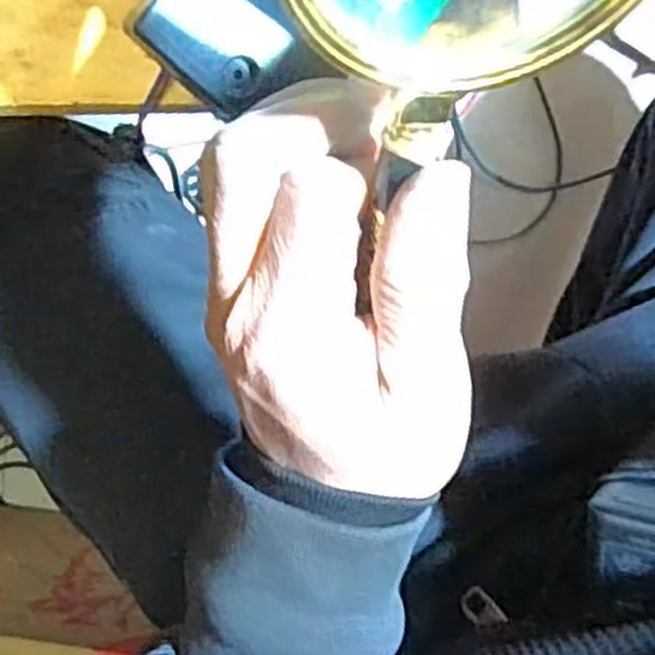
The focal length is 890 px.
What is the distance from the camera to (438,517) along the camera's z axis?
41.7 centimetres

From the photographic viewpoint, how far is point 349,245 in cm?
23.9

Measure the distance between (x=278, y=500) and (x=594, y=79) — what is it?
70.1 cm

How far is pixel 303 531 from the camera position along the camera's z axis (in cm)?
27.9

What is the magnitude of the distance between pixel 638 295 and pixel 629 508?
0.232 m

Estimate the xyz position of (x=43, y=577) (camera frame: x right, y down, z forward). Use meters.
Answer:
(-0.234, 0.206, 0.715)

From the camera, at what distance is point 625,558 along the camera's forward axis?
1.098 ft

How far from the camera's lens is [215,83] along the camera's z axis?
0.268 m

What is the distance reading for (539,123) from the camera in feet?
2.843

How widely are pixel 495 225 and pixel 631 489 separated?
1.773 ft

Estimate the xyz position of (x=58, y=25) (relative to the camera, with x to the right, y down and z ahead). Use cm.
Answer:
(-9.6, -10.7, 30.8)

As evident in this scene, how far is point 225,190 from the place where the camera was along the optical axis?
0.778ft

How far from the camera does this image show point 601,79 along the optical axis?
867 mm

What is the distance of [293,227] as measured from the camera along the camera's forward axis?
23.4 cm

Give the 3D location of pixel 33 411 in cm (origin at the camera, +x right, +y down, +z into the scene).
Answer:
(-15.4, 4.4, 45.2)
